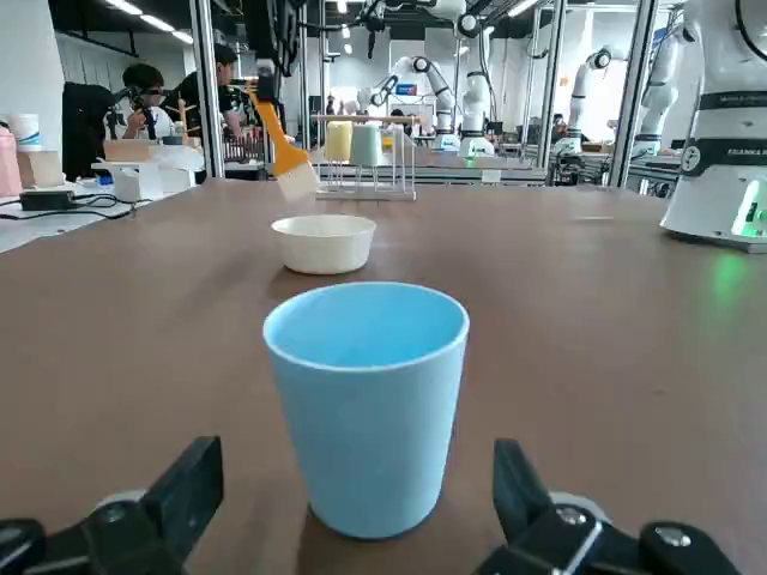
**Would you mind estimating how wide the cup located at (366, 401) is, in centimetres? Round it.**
7

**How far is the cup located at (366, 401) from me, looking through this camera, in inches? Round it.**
6

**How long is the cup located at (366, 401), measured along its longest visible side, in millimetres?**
105

